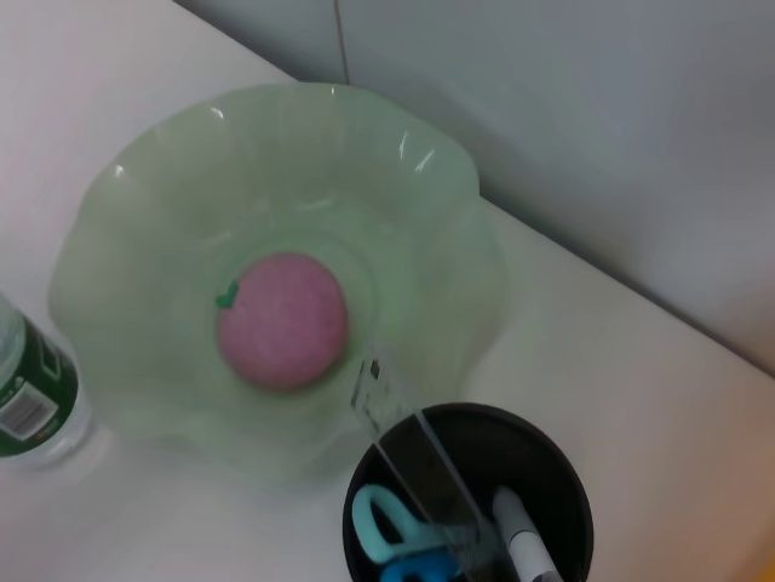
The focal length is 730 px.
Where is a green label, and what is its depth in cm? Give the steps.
Pixel: (39, 394)
Endpoints: (17, 454), (55, 345)
Apparent span = √((55 - 17)² + (454 - 345)²) = 115 px
Actual span ≈ 5.1 cm
Distance = focal length · actual span / apparent span = 730 · 5.1 / 115 = 32.4 cm
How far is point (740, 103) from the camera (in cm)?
28.6
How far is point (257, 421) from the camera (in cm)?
36.7
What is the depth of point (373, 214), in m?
0.41
